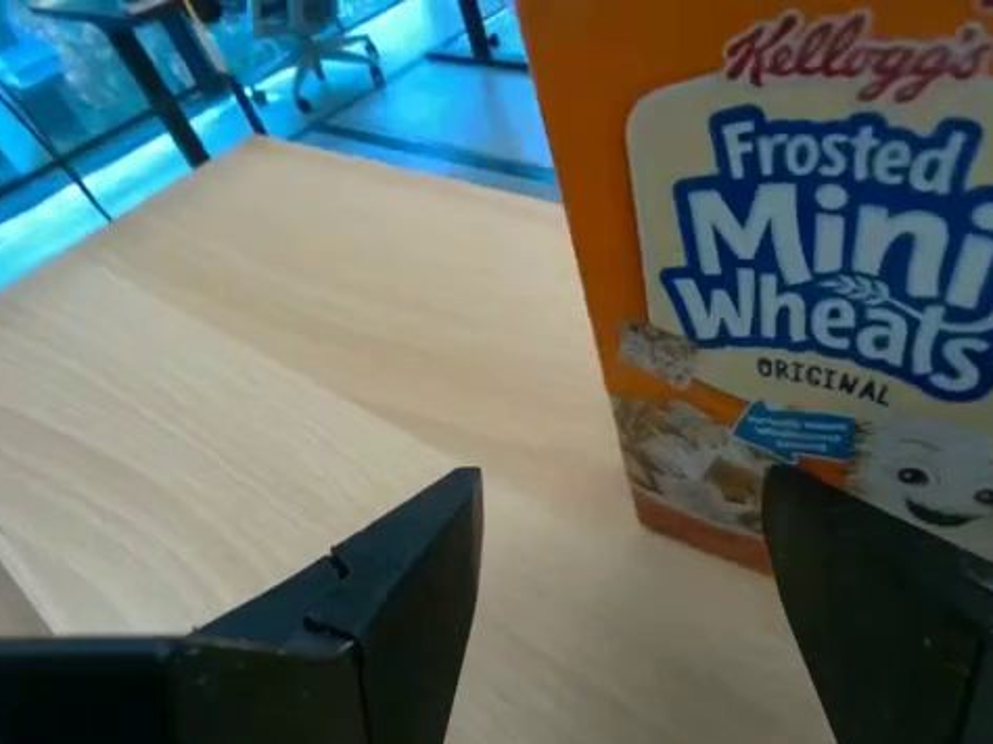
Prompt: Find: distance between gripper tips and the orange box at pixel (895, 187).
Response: About 6.0 cm

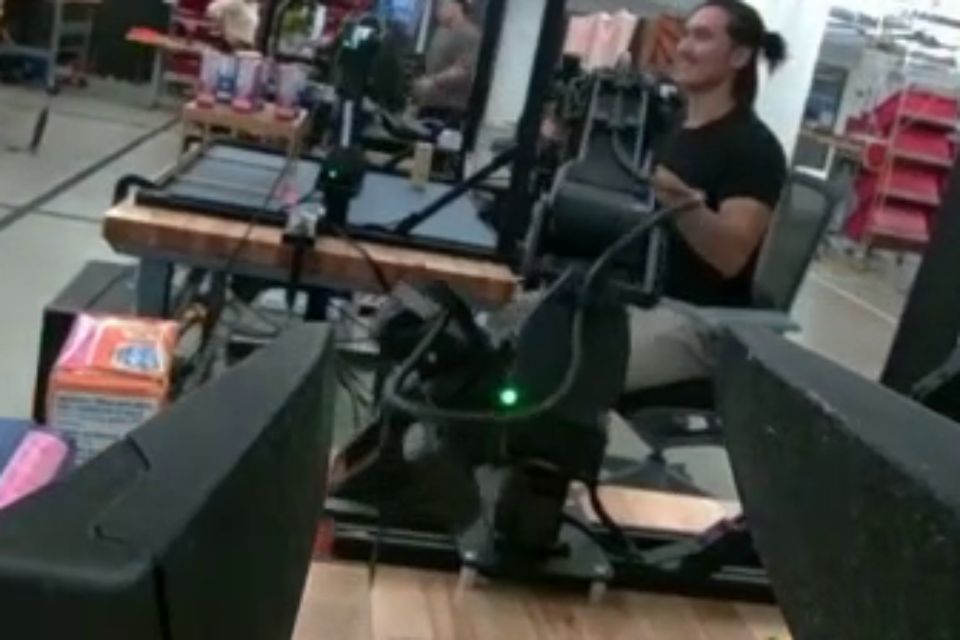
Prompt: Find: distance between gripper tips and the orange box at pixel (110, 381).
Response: About 26.6 cm

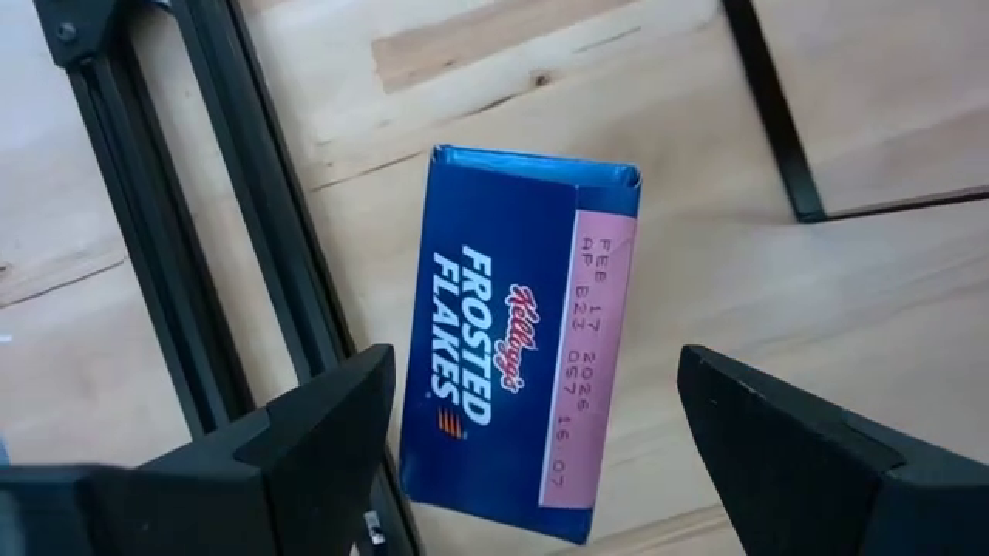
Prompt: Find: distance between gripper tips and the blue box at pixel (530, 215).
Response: About 3.6 cm

